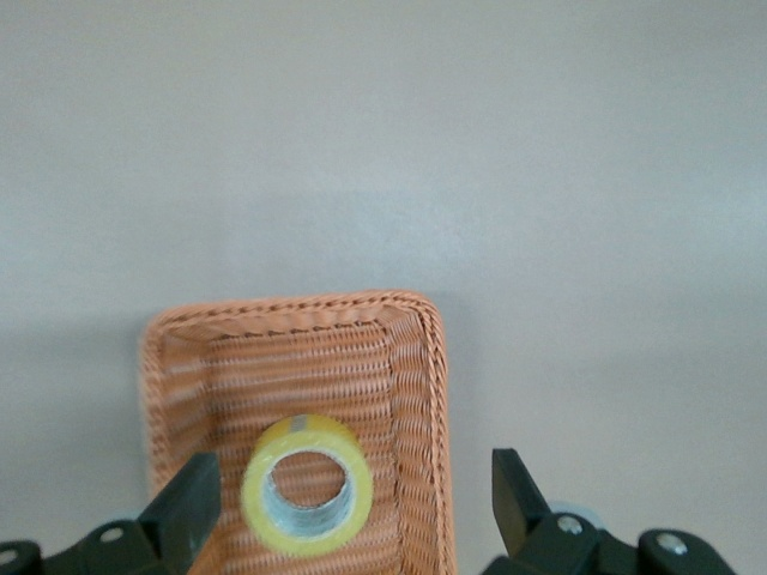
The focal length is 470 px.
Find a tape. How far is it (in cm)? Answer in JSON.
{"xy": [294, 530], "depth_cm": 40.4}
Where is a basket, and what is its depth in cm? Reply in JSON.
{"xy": [230, 368], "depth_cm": 42.6}
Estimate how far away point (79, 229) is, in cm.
40.5
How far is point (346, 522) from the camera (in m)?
0.40
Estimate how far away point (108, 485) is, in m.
0.42
